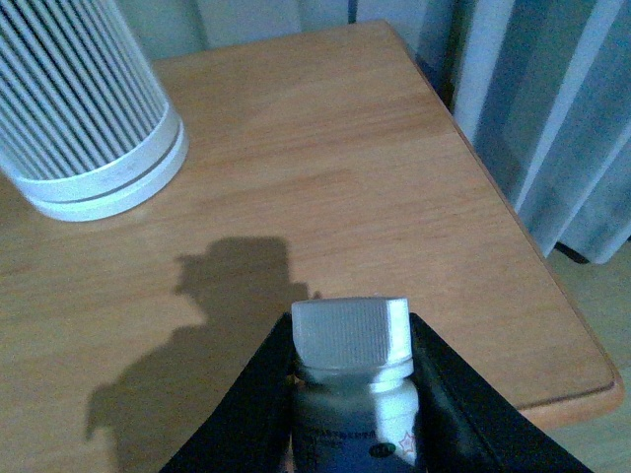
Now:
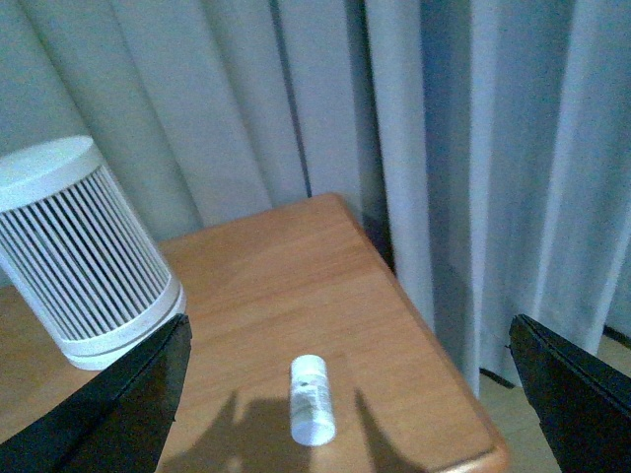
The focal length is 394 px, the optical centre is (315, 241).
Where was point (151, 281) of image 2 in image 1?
[142, 110]
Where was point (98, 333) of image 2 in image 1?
[68, 174]
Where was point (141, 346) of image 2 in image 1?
on the gripper
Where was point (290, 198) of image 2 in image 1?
[326, 22]
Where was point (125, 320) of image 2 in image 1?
[106, 160]
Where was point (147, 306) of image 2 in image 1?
[136, 144]
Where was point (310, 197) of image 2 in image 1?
[353, 23]
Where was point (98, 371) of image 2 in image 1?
[71, 224]
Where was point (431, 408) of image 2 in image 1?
[527, 324]
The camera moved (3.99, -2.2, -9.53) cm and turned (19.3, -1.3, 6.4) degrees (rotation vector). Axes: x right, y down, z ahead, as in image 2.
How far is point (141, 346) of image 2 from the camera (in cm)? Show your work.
In image 1: it moves with the camera, so can't triangulate
Estimated depth: about 8.6 cm
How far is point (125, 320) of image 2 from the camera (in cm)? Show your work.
In image 1: (106, 160)
Lens distortion: small
With the camera's turn undone = (106, 160) rotated by (-19.3, 1.3, -6.4) degrees = (118, 317)
Shift in x = 118 - 125 = -7 px, too small to triangulate
Estimated depth: about 34.0 cm
